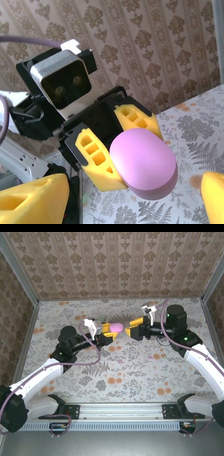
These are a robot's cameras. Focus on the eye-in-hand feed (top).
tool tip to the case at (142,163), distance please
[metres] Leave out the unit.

0.033

